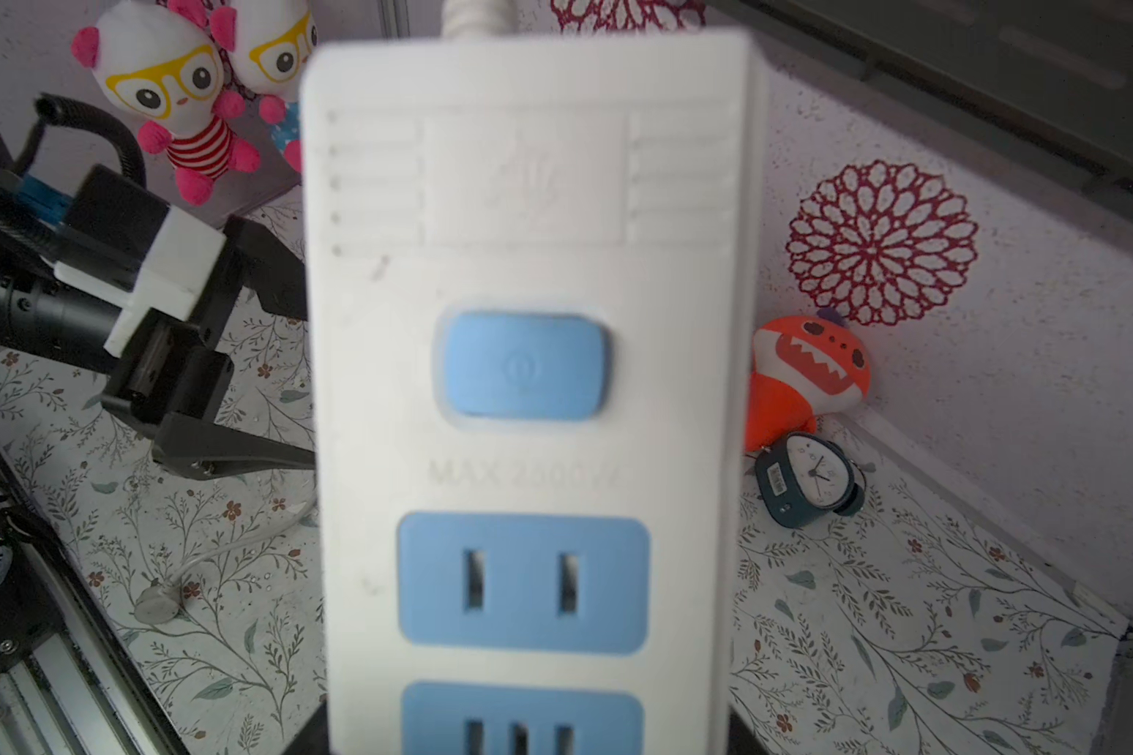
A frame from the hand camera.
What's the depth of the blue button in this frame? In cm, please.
Approximately 5.8 centimetres.

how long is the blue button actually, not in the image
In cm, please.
1.9 centimetres end to end.

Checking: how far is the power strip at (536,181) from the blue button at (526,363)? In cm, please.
Somewhere around 1.9 centimetres.

